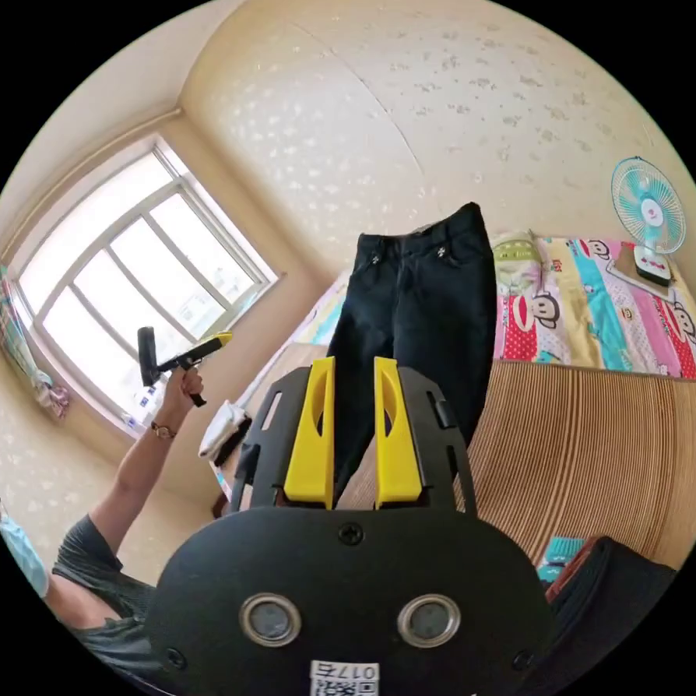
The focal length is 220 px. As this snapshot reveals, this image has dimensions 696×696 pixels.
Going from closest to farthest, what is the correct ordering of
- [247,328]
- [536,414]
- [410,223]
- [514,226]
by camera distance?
1. [536,414]
2. [514,226]
3. [410,223]
4. [247,328]

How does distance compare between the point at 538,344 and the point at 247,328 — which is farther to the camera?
the point at 247,328

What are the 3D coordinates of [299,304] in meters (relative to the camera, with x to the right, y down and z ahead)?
(-0.462, -0.414, 2.031)

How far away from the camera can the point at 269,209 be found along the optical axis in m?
1.677

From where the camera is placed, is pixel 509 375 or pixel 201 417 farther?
pixel 201 417

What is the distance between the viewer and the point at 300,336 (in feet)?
4.802

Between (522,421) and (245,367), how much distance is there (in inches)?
73.82

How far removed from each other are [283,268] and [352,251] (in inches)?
26.81

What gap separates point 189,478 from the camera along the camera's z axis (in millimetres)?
1430

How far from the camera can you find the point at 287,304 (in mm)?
1965

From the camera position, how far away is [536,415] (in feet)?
1.362

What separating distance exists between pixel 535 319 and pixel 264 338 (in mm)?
1871

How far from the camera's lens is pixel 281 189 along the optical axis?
145.6 centimetres

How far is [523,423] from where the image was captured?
42.7 cm

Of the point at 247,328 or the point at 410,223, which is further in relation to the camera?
the point at 247,328

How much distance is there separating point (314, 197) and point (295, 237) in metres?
0.495

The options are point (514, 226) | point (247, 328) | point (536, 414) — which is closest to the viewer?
point (536, 414)

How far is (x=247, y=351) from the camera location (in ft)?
5.775

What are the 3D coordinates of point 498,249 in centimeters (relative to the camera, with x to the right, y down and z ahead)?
(71.2, -48.5, 84.1)

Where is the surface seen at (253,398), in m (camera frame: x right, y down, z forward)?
(-0.581, 0.304, 1.235)

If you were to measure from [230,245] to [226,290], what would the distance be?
420 mm

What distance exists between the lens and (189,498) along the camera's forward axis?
1418mm

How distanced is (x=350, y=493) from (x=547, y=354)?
28.41 inches
